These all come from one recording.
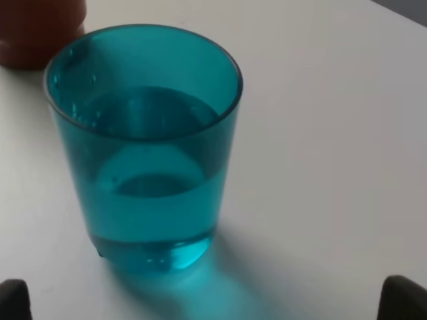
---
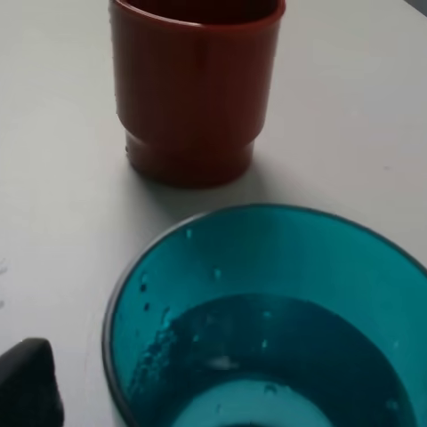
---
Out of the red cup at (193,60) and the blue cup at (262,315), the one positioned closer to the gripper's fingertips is the blue cup.
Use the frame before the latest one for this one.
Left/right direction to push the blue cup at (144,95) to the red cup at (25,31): left.
